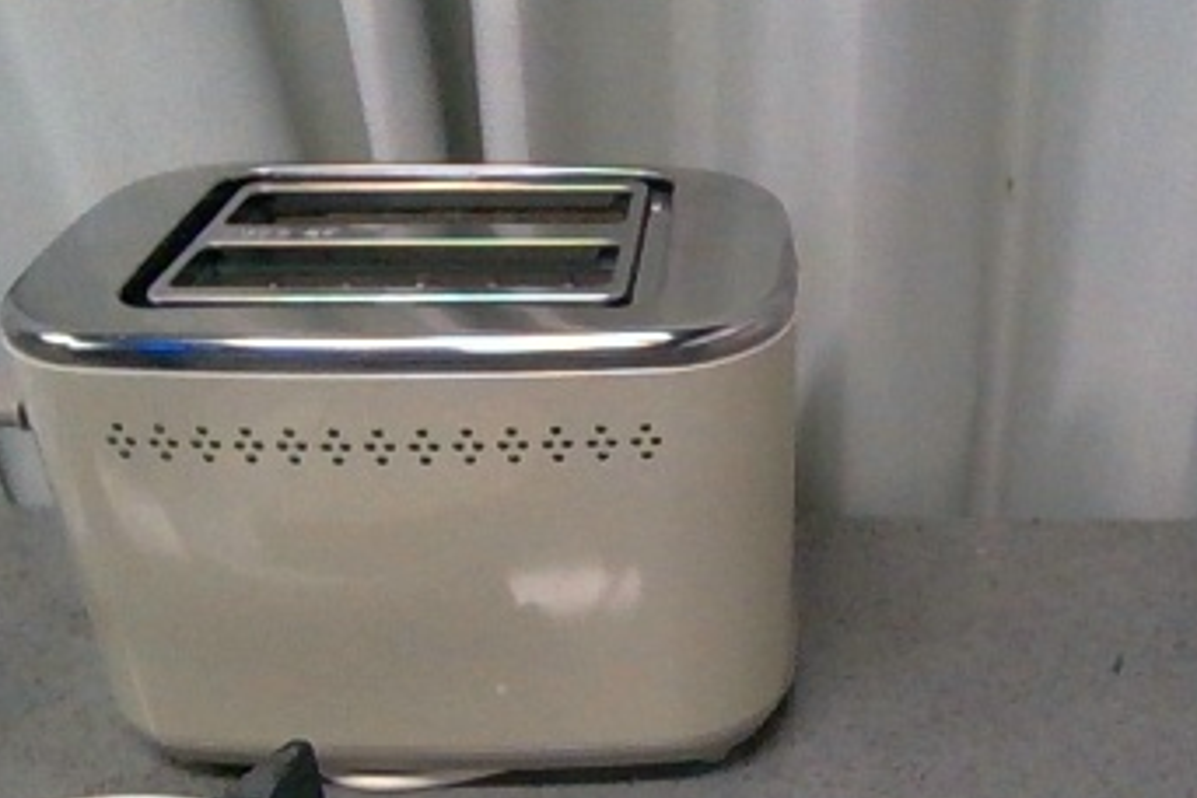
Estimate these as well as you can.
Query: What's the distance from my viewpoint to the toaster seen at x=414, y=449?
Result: 423 millimetres
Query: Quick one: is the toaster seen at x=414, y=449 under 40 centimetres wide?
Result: yep
